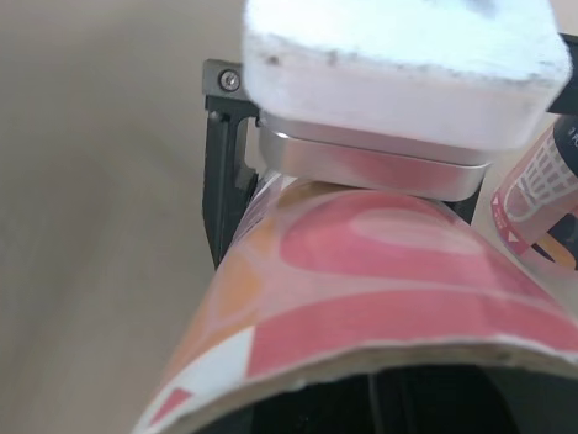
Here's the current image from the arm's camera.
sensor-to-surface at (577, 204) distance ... 182 millimetres.
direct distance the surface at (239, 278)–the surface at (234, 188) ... 84 millimetres.
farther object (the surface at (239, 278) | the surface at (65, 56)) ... The surface at (65, 56).
